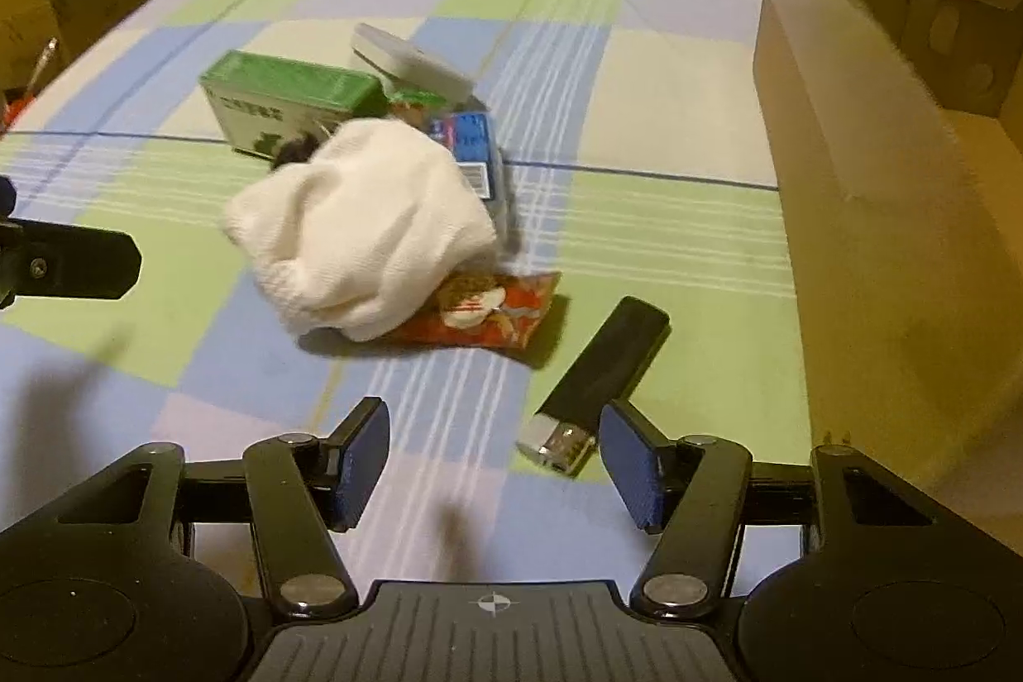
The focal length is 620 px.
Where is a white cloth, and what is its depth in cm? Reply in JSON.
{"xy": [350, 238], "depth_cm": 22.6}
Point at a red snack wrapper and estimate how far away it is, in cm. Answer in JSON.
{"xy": [474, 309], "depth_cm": 23.8}
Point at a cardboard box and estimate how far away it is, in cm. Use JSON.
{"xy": [915, 111], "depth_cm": 13.3}
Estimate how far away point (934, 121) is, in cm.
12.2
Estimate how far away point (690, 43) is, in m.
0.416
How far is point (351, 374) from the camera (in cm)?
24.0
